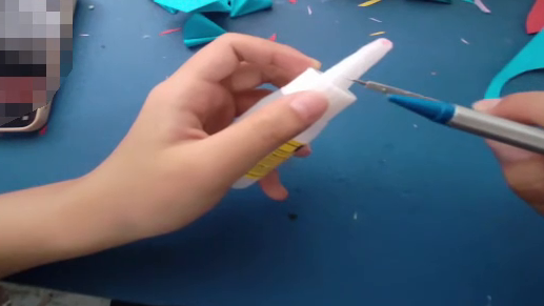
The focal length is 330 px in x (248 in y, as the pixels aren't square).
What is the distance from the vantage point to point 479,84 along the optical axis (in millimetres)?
223

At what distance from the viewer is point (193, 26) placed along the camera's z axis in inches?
8.29

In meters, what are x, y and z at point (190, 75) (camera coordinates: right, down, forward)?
(-0.032, -0.039, 0.123)

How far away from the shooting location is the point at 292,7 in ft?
0.741

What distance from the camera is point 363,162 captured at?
217 millimetres

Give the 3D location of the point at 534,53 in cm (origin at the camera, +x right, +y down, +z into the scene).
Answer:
(16.7, -8.4, 21.9)

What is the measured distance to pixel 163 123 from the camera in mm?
122

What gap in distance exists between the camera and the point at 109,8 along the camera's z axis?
0.227 meters

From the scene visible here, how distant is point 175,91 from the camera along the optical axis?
123 millimetres

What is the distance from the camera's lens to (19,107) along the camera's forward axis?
207 mm

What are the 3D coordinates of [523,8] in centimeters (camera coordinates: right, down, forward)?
(17.7, -13.2, 22.7)

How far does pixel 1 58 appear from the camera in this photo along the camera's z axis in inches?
8.49
